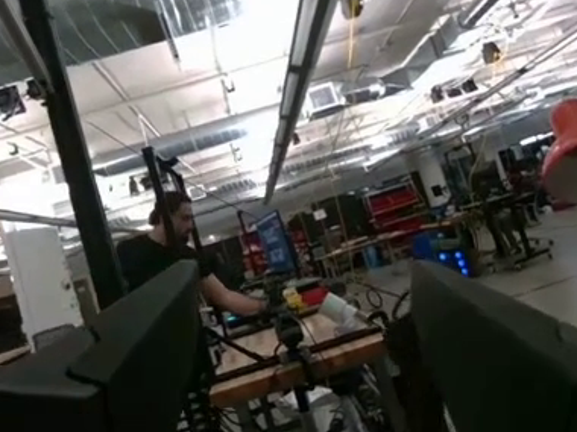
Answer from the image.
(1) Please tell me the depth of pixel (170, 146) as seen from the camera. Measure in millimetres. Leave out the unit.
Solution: 5117
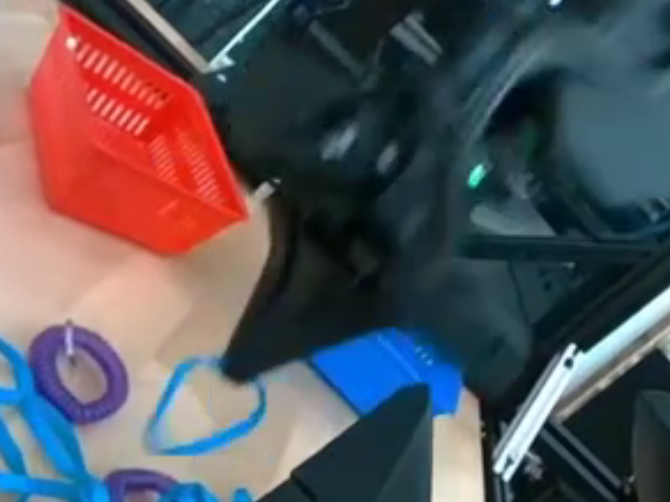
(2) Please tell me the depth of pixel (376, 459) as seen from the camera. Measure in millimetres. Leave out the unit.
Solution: 79
